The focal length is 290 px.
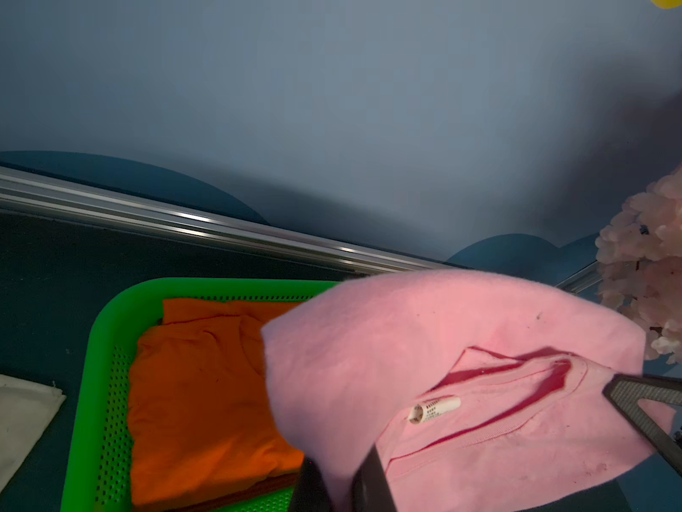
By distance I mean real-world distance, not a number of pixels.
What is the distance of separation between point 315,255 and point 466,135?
0.29 metres

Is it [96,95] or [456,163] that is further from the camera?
[456,163]

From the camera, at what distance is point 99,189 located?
15.12 inches

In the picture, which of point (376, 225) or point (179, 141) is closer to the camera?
point (179, 141)

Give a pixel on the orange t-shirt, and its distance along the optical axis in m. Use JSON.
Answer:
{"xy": [200, 376], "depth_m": 0.342}

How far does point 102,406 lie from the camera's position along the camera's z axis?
0.27 metres

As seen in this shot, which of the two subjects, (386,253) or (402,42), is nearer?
(402,42)

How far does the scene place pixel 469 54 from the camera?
0.32 meters

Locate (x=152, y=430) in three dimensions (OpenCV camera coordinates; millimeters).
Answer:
(-198, 172, 301)

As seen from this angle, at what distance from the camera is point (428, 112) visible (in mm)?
374

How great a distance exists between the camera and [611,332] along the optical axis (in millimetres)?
155

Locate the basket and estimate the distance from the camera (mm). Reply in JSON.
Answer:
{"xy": [89, 376], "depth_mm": 269}

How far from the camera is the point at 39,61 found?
291 mm

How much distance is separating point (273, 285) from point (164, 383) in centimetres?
16.1

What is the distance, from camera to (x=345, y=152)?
0.41m

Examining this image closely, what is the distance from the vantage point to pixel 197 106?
0.34 metres

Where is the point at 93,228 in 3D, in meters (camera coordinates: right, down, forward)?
(-0.354, -0.037, 0.422)

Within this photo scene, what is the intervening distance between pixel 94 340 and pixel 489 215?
2.001ft

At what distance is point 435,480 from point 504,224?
542mm

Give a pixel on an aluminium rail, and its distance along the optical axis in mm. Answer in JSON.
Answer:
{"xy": [166, 216], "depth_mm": 414}
